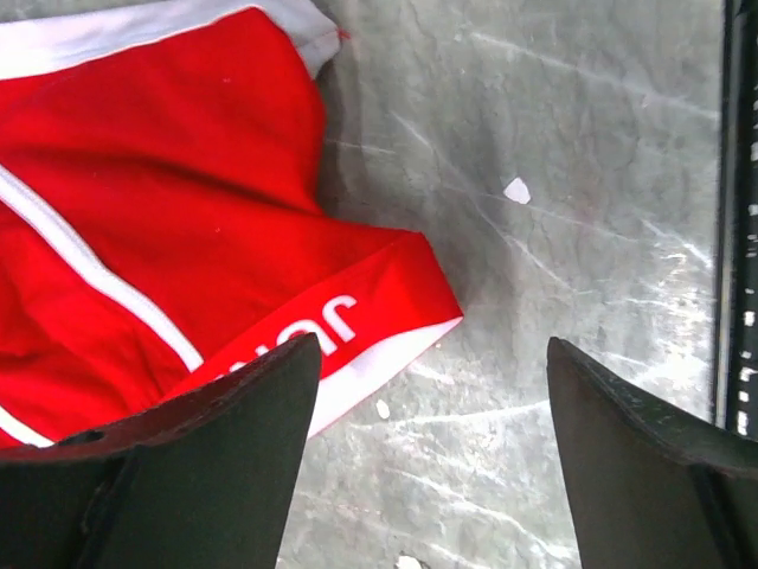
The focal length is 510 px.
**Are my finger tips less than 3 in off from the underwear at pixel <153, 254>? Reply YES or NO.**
NO

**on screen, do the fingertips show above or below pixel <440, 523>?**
above

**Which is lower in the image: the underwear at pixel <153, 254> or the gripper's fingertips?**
the gripper's fingertips

